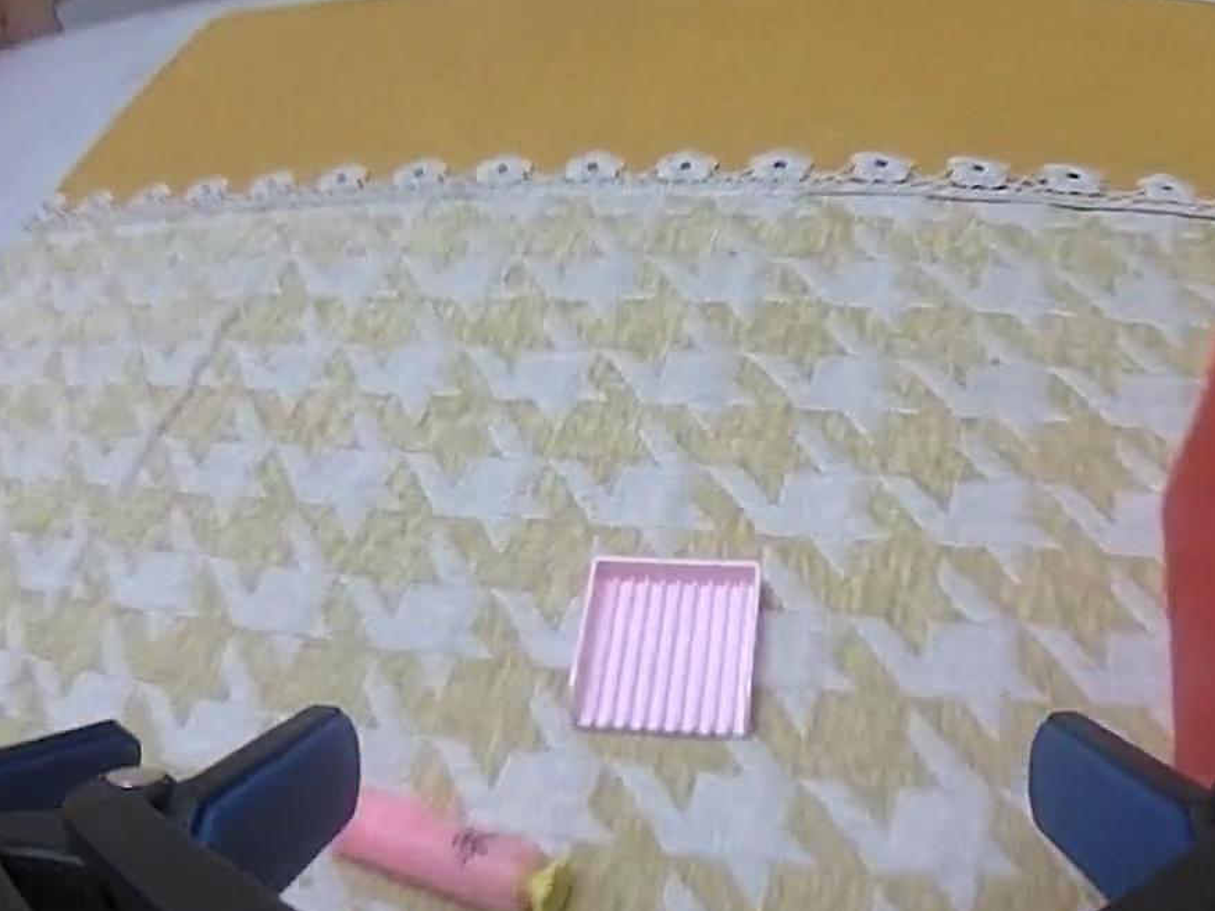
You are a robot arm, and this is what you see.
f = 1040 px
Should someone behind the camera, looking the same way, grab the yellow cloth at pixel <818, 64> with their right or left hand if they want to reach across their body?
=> left
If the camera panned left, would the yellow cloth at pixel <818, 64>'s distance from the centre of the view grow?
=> yes
